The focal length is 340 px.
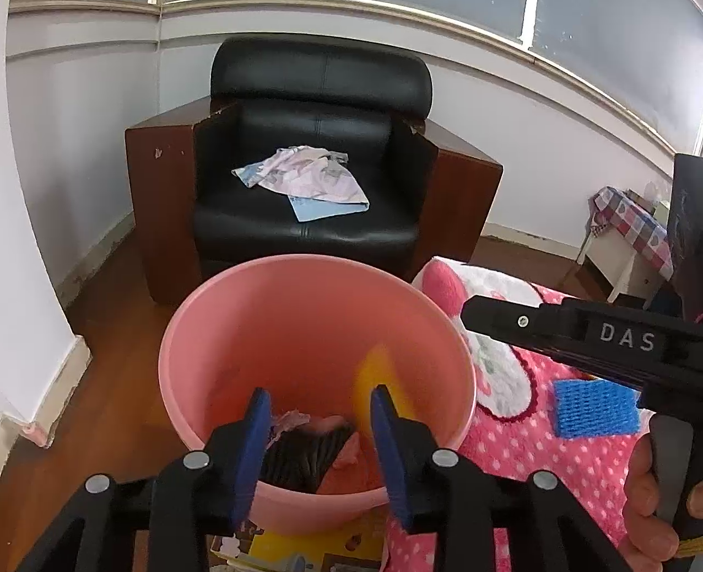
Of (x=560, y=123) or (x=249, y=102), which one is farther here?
(x=560, y=123)

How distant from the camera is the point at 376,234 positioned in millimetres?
784

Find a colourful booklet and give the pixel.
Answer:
(303, 549)

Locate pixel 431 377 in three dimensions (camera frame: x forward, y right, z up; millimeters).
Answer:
(272, 68, -75)

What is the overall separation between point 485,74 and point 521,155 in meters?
0.440

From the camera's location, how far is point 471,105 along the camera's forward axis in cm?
129.9

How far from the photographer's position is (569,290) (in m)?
1.486

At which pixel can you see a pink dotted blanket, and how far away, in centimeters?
(518, 444), 22.2 centimeters

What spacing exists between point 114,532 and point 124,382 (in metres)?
0.829

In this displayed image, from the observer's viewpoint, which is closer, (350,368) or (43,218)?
(350,368)

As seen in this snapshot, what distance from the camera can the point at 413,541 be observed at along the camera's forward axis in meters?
0.174

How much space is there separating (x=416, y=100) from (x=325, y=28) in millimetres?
464

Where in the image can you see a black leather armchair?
(320, 158)

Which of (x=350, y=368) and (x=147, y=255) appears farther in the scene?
(x=147, y=255)

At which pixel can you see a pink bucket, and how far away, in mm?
(270, 323), 320 mm

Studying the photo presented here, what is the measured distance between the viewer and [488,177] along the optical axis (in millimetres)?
750

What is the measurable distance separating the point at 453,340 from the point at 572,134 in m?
1.723

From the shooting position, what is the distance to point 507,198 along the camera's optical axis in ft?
5.214

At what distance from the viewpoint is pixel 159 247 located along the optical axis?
0.796 m

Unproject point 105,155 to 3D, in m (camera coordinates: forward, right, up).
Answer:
(0.945, -0.888, 0.505)

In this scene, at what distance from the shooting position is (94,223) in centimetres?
97.2
